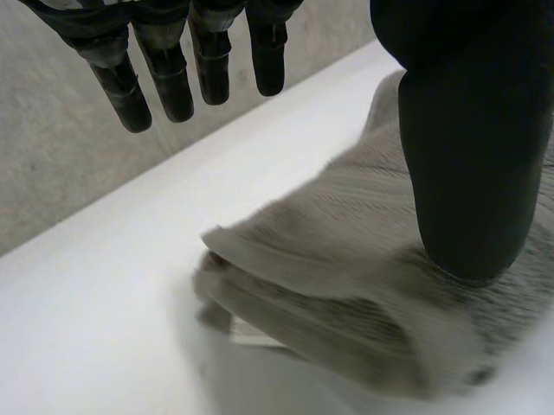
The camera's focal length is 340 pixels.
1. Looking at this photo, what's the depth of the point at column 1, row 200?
548 mm
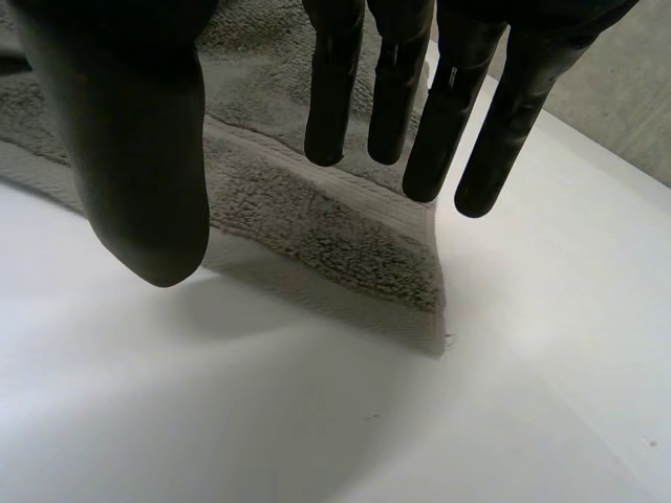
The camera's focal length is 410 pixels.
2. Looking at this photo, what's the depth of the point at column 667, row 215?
432 mm
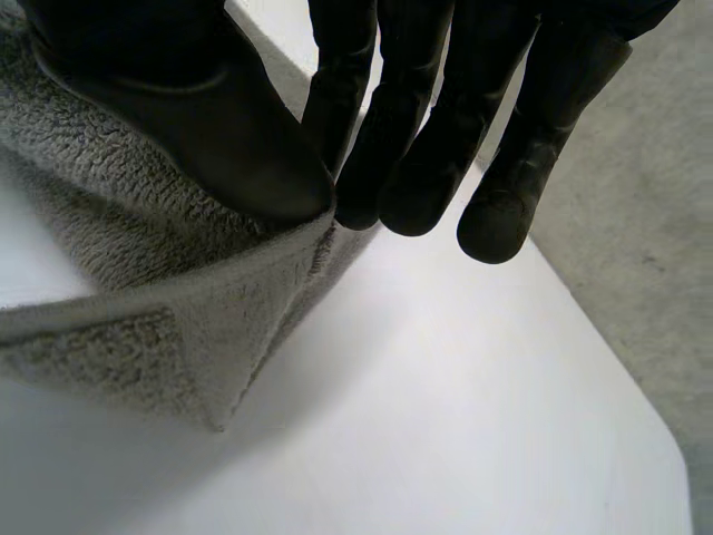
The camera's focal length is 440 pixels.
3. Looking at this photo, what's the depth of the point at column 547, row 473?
326 mm
